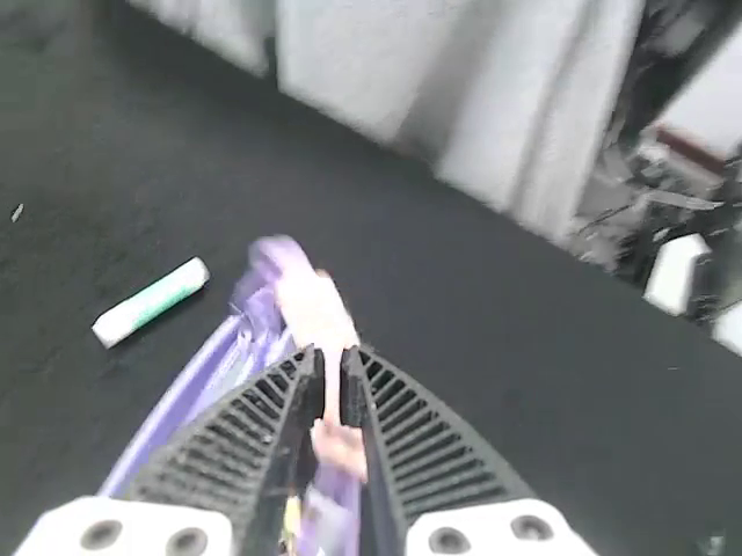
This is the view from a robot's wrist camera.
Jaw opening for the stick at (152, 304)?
24mm
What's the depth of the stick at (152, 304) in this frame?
407mm
